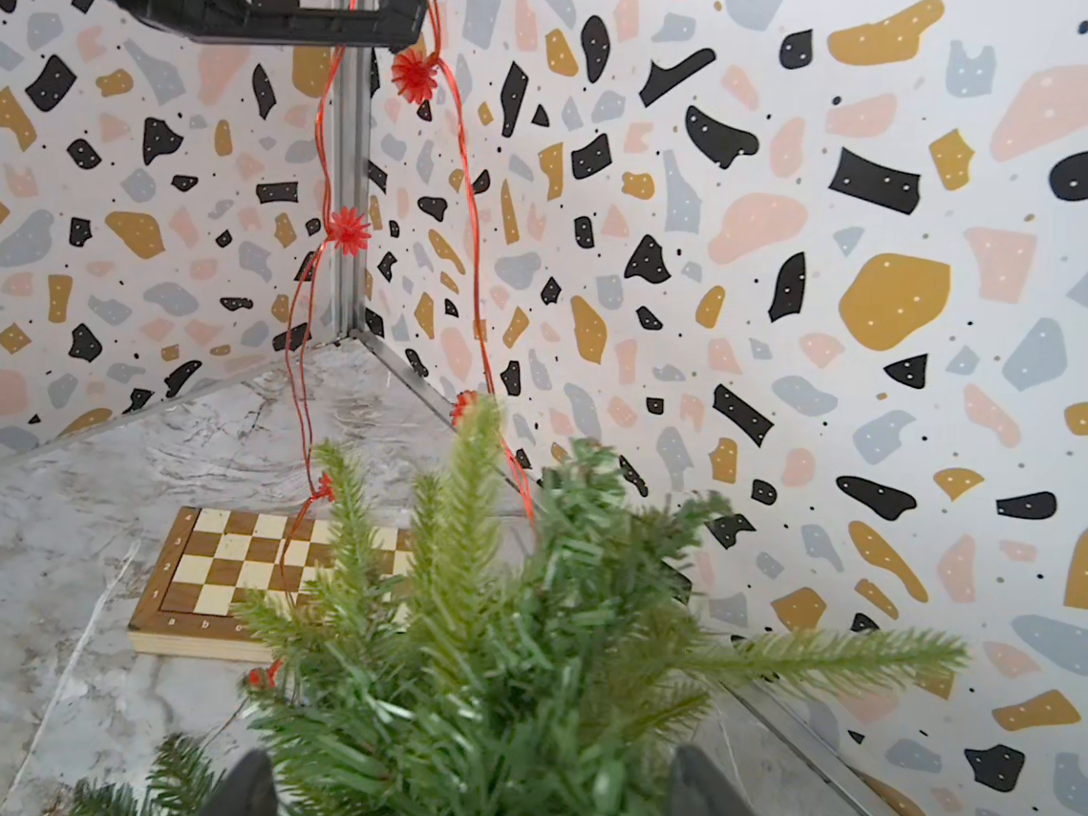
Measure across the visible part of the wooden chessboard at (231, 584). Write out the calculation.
Physical size ≈ 12.4 cm
Edge pixels: (224, 658), (238, 512)
Apparent size = √((238 − 224)² + (658 − 512)²) = 147 px
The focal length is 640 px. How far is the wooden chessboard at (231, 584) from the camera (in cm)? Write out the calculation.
Distance = focal length × physical size ÷ apparent size = 640 × 12.4 ÷ 147 = 54.0 cm
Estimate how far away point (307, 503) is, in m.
0.630
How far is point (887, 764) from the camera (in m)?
0.528
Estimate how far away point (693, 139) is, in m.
0.480
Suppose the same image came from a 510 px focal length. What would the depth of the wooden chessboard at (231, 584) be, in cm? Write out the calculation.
Distance = focal length × physical size ÷ apparent size = 510 × 12.4 ÷ 147 = 43.0 cm
